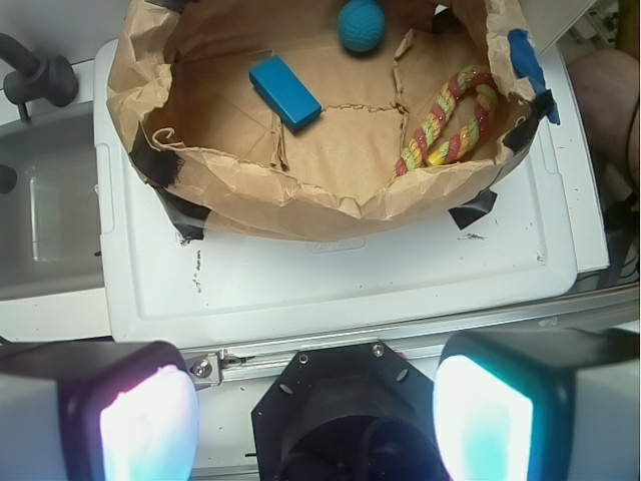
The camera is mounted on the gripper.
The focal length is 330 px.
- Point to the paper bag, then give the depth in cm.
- <249, 196>, 16.1 cm
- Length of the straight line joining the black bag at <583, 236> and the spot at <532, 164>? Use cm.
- The camera can't see the black bag from here.
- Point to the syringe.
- No syringe in view, so I can't say.
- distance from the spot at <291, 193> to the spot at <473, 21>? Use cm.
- Roughly 21.3 cm.
